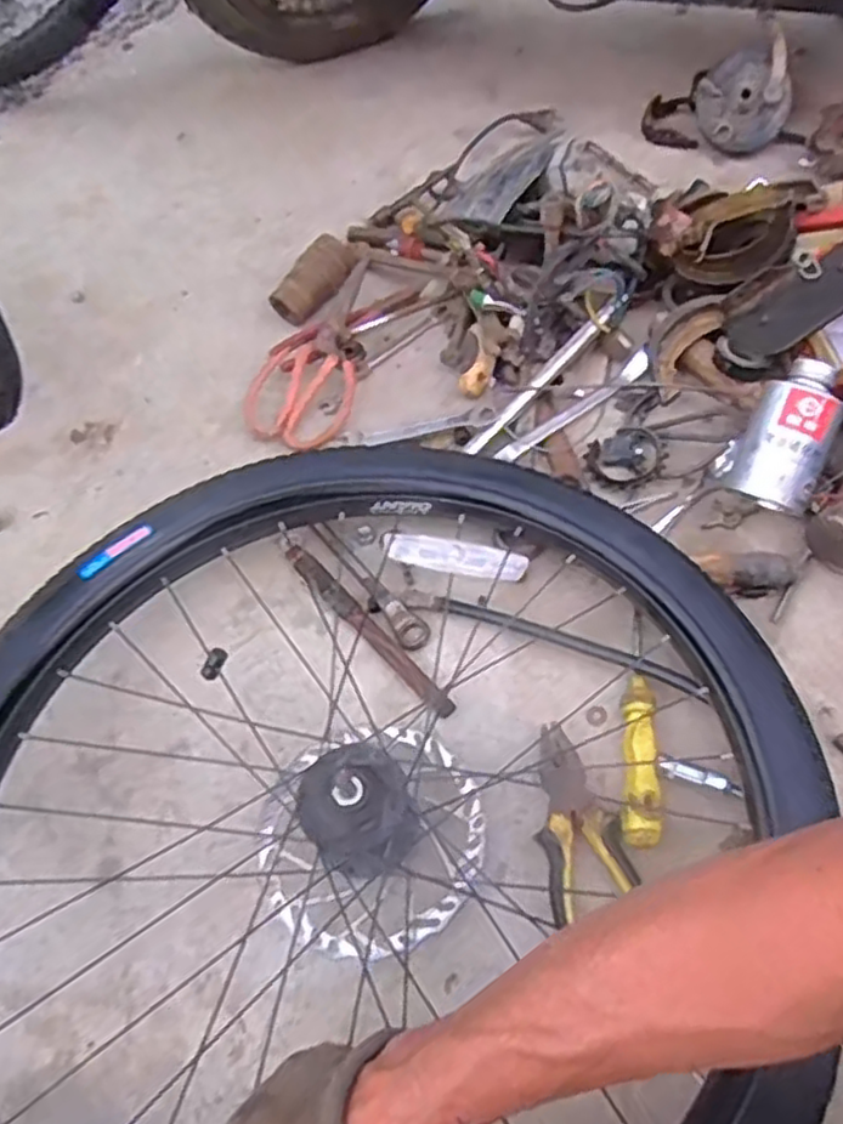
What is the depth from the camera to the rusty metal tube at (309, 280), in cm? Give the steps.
Edge pixels: (344, 240), (284, 321)
Real size across the line of sight ≈ 10.0 cm
Size in pixels = √((344 - 284)² + (321 - 240)²) = 101 px
Focal length ≈ 820 px
Depth = focal length · real size / size in pixels = 820 · 10.0 / 101 = 81.2 cm
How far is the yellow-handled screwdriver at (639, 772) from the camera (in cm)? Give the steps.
Edge pixels: (641, 676), (641, 849)
Real size across the line of sight ≈ 12.4 cm
Size in pixels = 849 - 676 = 173 px
Depth = focal length · real size / size in pixels = 820 · 12.4 / 173 = 58.8 cm
